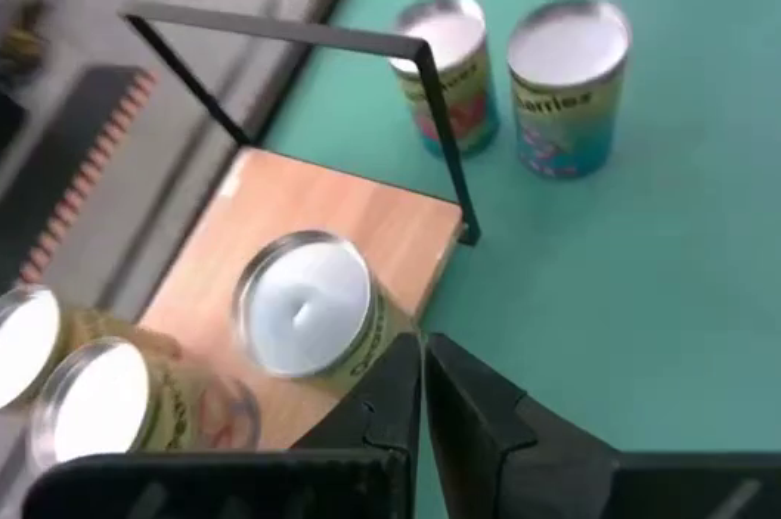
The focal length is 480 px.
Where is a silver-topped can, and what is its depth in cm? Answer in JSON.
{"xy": [319, 319], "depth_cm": 20.3}
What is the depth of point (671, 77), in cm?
34.5
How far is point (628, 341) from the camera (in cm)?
28.8
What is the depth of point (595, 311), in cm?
30.0
